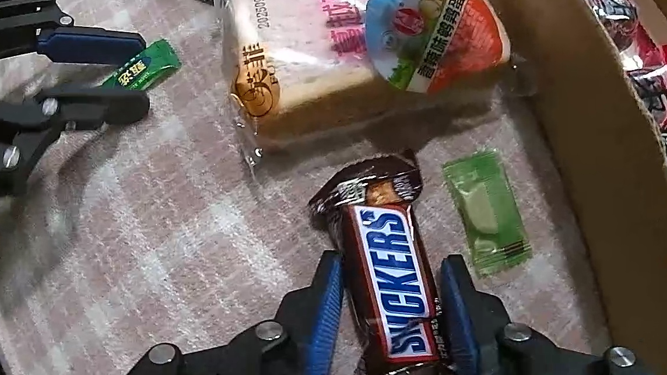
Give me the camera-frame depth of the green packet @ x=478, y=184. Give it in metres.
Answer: About 0.137 m
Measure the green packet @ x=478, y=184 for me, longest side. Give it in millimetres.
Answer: About 46 mm
